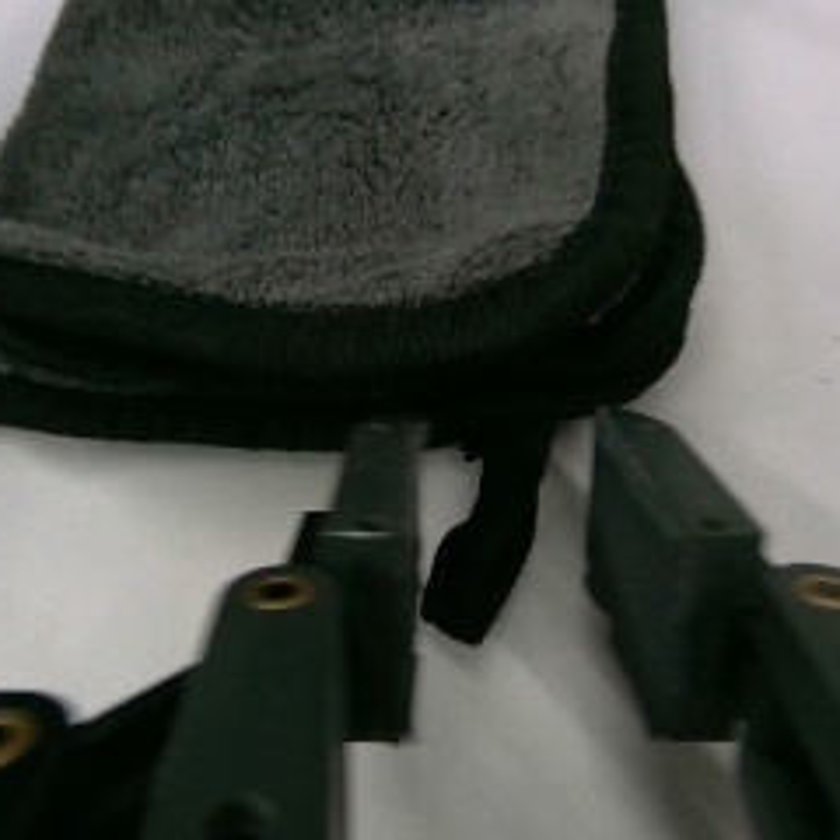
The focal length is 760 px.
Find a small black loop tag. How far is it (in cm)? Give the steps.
Pixel: (484, 558)
Endpoints: (448, 632), (539, 424)
Size in the image = sqrt((539 - 448)**2 + (632 - 424)**2) = 227 px
Physical size ~ 3.3 cm
Depth = focal length * physical size / size in the image = 760 * 3.3 / 227 = 11.0 cm
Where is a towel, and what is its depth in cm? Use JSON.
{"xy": [313, 159], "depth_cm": 14.0}
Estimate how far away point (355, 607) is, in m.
0.072
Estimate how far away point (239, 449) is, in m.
0.140
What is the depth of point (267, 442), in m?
0.135
